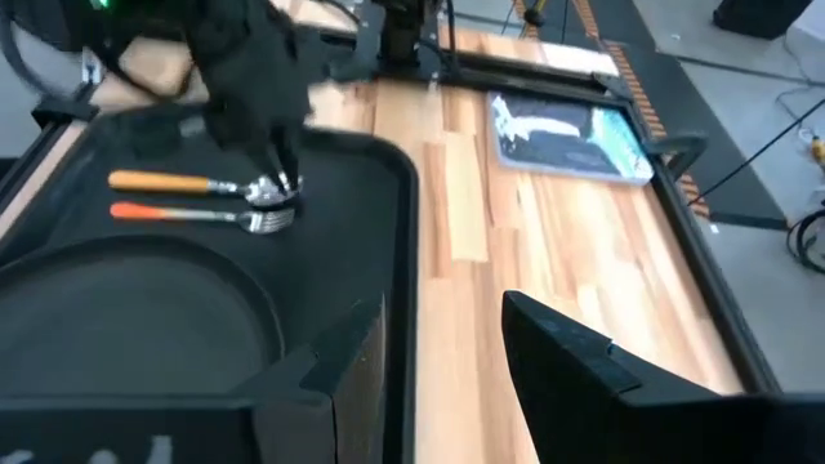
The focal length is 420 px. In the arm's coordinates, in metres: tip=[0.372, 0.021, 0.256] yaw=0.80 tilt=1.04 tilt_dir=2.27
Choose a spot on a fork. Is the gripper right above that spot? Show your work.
Fork: at (181, 212)
Spot straight below the gripper: below the picture
Error right in the picture ≈ -0.198 m
Error up in the picture ≈ 0.221 m
Picture right, in the arm's axes = (cos(yaw), sin(yaw)) = (cos(0.80), sin(0.80)) = (0.697, 0.717)
Picture up, in the arm's axes = (-sin(yaw), cos(yaw)) = (-0.717, 0.697)
Move = error right × picture right + error up × picture up = -0.198 × (0.697, 0.717) + 0.221 × (-0.717, 0.697) = (-0.296, 0.012) m
Goal = tip + move = (0.372, 0.021) + (-0.296, 0.012) = (0.076, 0.033) m
Length of the move = √((-0.296)² + 0.012²) = 0.296 m
Lined up (within 0.02 m)? 0.296 ≥ 0.02, so no
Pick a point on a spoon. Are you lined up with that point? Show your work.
Spoon: at (169, 183)
Spot straight below the gripper: below the picture
Error right in the picture ≈ -0.218 m
Error up in the picture ≈ 0.251 m
Picture right, in the arm's axes = (cos(yaw), sin(yaw)) = (cos(0.80), sin(0.80)) = (0.697, 0.717)
Picture up, in the arm's axes = (-sin(yaw), cos(yaw)) = (-0.717, 0.697)
Move = error right × picture right + error up × picture up = -0.218 × (0.697, 0.717) + 0.251 × (-0.717, 0.697) = (-0.332, 0.019) m
Goal = tip + move = (0.372, 0.021) + (-0.332, 0.019) = (0.040, 0.040) m
Length of the move = √((-0.332)² + 0.019²) = 0.333 m
Lined up (within 0.02 m)? 0.333 ≥ 0.02, so no
